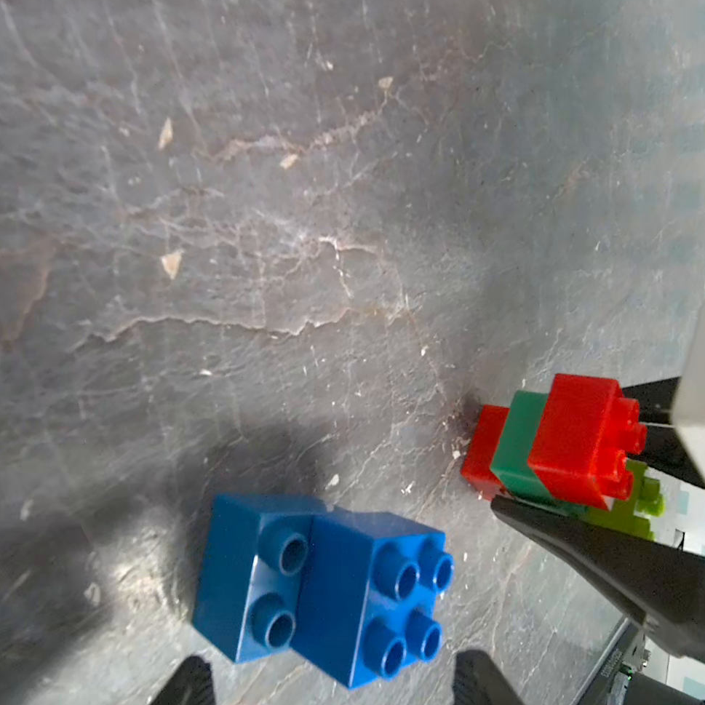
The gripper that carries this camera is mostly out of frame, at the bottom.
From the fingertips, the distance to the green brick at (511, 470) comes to 0.111m.
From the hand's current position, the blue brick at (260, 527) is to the left.
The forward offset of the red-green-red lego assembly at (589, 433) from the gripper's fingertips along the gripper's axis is 0.075m.
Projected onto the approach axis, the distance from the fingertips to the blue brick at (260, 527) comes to 0.024m.
